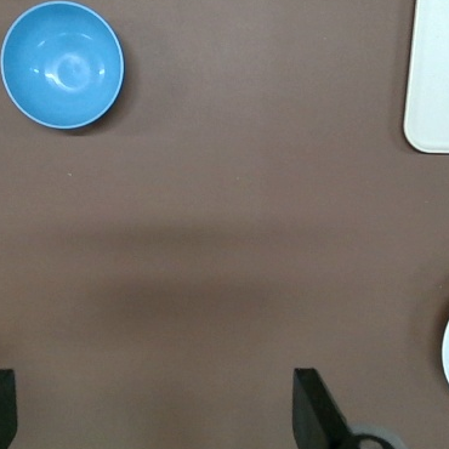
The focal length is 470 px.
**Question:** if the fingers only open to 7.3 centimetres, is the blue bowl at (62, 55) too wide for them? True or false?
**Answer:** True

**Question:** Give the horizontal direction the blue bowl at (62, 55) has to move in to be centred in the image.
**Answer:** Right

